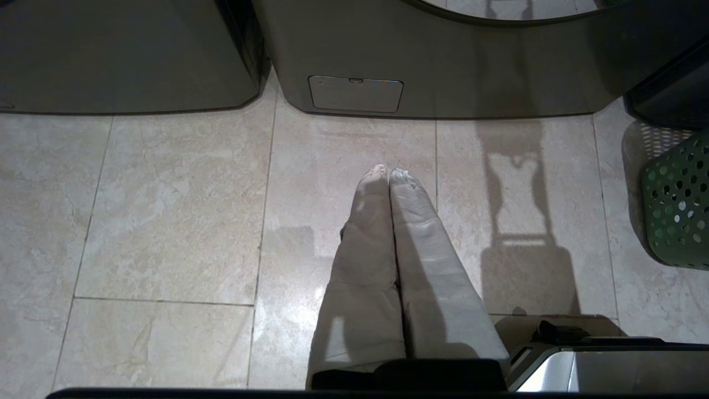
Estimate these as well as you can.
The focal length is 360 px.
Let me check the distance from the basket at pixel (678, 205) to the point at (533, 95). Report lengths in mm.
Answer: 303
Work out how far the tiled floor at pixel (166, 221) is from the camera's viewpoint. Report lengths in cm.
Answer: 70.0
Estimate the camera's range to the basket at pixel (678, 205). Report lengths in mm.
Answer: 608
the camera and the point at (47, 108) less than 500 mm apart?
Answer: nope
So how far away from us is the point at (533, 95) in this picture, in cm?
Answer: 64.9
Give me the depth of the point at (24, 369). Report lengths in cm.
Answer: 63.7
